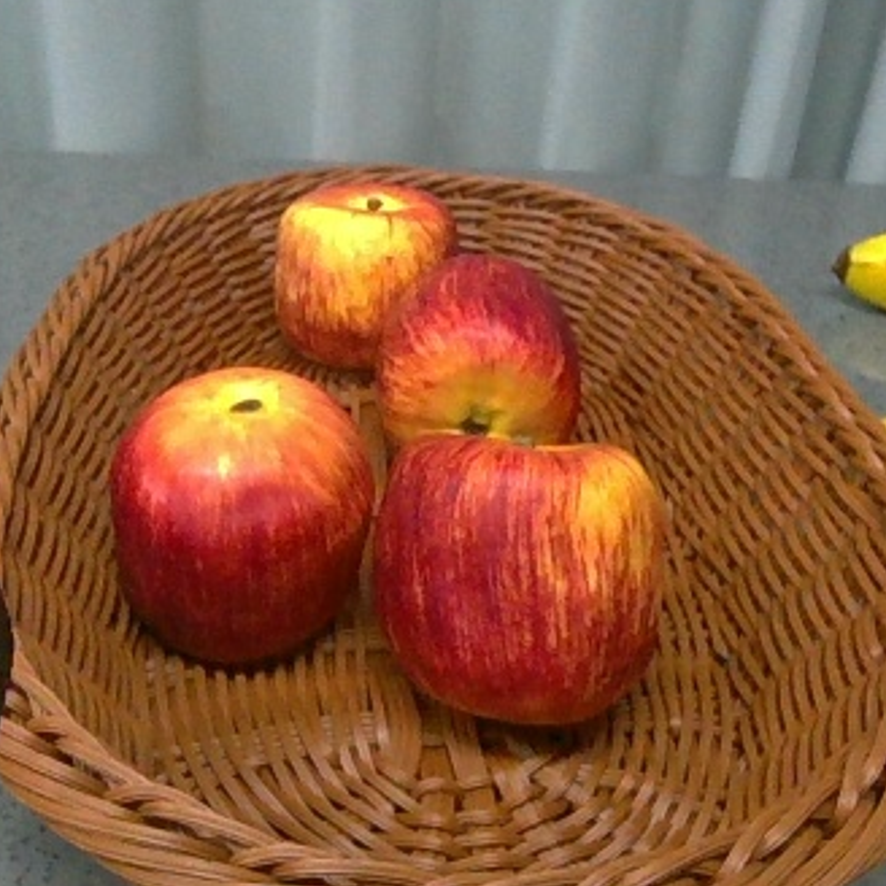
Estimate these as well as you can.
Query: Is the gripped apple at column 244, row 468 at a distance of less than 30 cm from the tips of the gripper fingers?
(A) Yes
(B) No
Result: A
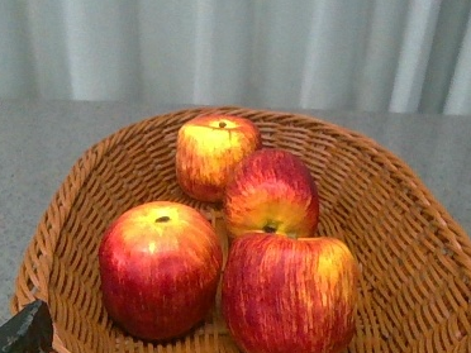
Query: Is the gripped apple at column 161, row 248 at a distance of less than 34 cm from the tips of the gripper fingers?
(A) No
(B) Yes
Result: B
